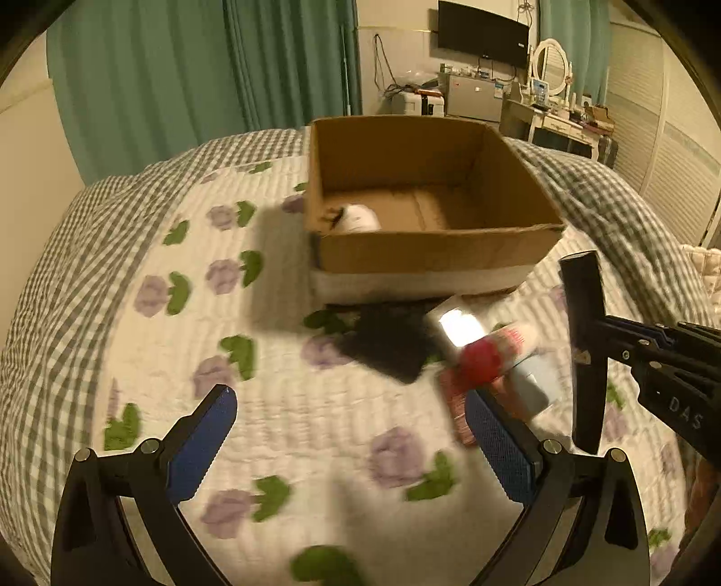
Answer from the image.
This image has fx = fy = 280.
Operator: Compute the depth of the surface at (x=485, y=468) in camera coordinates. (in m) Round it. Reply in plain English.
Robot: Roughly 0.16 meters from the viewpoint.
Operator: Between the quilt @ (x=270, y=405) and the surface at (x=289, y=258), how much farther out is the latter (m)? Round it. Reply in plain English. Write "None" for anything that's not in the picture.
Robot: Close to 0.10 meters.
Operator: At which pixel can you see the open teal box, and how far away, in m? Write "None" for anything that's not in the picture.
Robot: None
